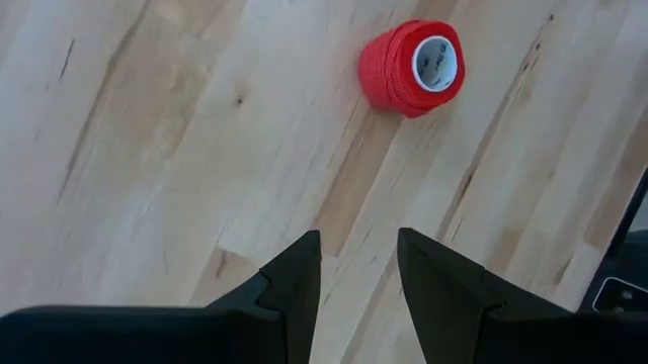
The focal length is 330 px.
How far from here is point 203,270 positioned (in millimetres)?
214

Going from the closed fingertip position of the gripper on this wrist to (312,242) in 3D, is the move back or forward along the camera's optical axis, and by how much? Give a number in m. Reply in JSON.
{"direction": "back", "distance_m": 0.018}

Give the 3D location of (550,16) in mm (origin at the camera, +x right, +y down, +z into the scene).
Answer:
(189, -142, 274)

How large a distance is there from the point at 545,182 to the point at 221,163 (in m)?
0.298

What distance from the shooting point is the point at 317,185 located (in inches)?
9.06

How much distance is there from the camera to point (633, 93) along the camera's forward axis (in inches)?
13.06

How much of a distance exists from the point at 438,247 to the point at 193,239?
6.58 inches

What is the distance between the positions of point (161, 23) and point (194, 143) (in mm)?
67

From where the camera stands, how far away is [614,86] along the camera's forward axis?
32.0 centimetres

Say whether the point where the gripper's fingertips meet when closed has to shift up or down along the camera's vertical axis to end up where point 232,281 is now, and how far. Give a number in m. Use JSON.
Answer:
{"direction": "down", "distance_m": 0.047}

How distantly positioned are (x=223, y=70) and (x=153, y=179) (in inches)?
3.03

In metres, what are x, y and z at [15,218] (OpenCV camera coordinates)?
(-0.165, 0.018, 0.173)

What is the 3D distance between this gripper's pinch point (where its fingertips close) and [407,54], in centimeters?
12.3

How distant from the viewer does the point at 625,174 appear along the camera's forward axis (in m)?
0.355

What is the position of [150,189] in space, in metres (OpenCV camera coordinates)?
(-0.104, 0.003, 0.193)

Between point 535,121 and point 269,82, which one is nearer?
point 269,82

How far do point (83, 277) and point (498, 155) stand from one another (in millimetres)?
318

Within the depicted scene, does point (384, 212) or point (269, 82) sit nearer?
point (269, 82)

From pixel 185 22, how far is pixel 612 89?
1.268 feet

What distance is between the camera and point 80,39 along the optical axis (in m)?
0.168

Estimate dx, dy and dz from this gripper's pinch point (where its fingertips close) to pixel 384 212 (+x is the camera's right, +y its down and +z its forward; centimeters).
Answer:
(3.5, 0.3, 14.5)

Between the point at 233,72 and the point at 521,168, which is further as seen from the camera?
the point at 521,168

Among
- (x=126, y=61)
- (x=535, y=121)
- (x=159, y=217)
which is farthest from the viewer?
(x=535, y=121)

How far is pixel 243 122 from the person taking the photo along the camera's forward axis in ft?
0.670

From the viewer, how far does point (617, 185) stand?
354mm

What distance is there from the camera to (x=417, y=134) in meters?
0.251

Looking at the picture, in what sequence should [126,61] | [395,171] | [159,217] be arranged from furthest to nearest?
1. [395,171]
2. [159,217]
3. [126,61]
